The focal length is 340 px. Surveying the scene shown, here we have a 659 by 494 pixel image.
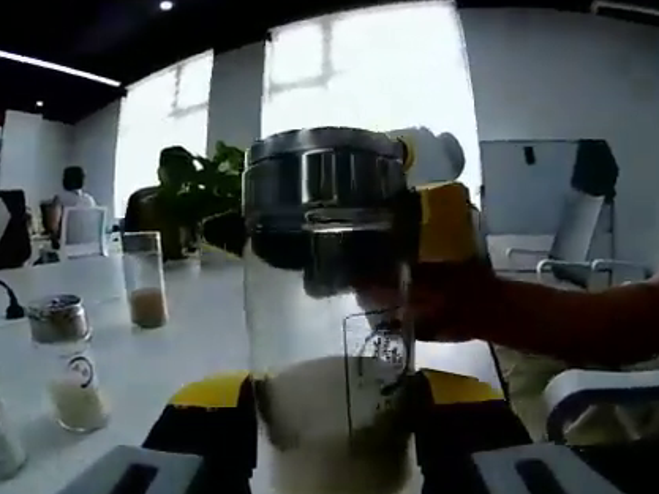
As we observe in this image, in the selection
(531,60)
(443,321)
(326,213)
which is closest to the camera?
(326,213)

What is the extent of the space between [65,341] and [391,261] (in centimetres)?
19.7

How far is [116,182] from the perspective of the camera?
138.33 inches

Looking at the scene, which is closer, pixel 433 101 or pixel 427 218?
pixel 427 218

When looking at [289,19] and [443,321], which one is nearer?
[443,321]

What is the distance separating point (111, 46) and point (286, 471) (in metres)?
4.33

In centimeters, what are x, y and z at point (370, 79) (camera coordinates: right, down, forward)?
(31.5, -130.0, 234.3)

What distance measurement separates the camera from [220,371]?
10.88 inches

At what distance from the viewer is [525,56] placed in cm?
182.6

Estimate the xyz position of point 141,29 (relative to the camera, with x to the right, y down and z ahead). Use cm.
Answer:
(-202.0, -226.0, 253.2)

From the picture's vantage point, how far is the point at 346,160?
0.275 ft

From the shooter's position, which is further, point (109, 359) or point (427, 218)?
point (109, 359)

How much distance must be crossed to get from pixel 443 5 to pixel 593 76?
1322mm

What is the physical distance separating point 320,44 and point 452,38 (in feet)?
3.66

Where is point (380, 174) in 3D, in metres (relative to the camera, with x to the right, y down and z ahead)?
(0.014, -0.020, 0.088)

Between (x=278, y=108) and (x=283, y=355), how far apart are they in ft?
9.37

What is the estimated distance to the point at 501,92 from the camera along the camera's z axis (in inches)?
76.39

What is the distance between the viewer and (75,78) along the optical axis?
10.052 feet

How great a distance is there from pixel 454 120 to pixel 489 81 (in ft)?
1.34

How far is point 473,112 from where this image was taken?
2050 mm

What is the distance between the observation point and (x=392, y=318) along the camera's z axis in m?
0.09

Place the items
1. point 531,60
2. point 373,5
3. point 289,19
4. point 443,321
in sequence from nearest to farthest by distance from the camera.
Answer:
1. point 443,321
2. point 531,60
3. point 373,5
4. point 289,19

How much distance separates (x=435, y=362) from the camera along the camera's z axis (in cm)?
29.4
